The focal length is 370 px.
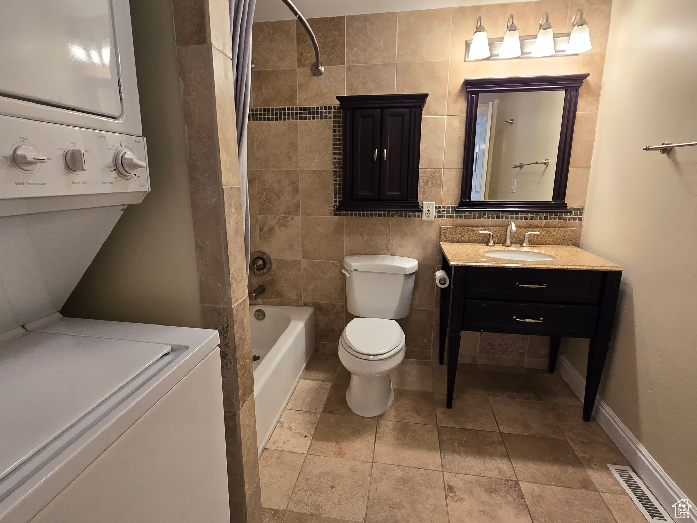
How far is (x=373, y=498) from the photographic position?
4.69 feet

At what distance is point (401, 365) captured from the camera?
2426mm

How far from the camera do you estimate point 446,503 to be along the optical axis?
1.41m

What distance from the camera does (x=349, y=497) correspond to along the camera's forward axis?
1432mm

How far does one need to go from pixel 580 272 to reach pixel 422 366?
1120 mm

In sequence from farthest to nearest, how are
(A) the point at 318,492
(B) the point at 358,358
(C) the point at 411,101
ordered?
(C) the point at 411,101 > (B) the point at 358,358 > (A) the point at 318,492

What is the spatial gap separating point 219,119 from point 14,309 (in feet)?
1.94

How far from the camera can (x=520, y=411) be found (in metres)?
1.95

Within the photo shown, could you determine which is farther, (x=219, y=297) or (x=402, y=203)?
(x=402, y=203)

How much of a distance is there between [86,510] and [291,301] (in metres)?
2.07

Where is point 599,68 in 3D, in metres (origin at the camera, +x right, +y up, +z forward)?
(1.34, 1.03, 1.98)

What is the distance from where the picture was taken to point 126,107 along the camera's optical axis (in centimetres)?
75

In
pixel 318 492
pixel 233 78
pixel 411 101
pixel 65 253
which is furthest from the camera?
pixel 411 101

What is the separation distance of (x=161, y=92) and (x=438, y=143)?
5.34ft

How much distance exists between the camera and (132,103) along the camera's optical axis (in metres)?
0.77

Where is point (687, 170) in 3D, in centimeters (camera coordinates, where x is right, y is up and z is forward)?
(123, 33, 134)

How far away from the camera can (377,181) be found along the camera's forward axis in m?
2.22

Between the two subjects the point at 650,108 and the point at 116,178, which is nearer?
the point at 116,178

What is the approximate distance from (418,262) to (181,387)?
1.79 meters

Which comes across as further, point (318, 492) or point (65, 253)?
point (318, 492)

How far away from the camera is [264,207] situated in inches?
94.6

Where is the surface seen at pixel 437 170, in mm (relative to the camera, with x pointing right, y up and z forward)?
(526, 536, 2191)

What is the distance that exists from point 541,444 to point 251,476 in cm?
133
